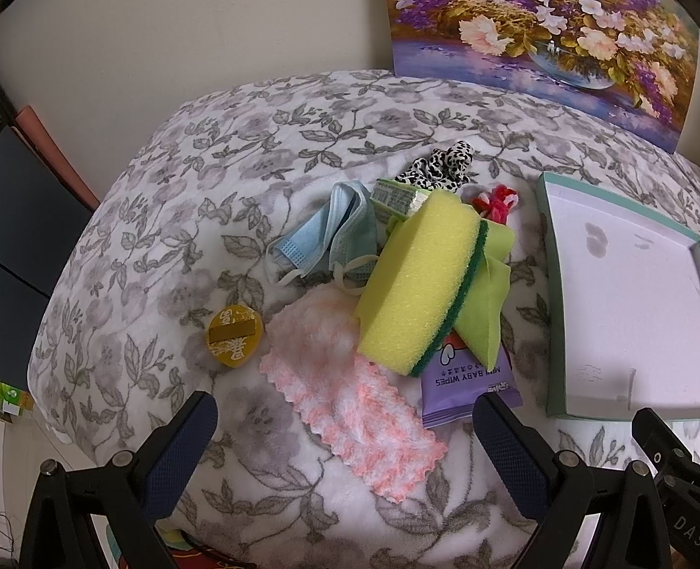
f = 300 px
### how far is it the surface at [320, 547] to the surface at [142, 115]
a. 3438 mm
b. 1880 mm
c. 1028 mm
c

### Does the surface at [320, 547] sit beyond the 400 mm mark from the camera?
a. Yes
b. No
b

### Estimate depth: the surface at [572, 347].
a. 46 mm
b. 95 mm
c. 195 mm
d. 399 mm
c

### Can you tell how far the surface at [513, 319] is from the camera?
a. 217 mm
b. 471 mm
a

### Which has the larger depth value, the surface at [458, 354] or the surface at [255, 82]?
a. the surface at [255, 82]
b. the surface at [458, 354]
a

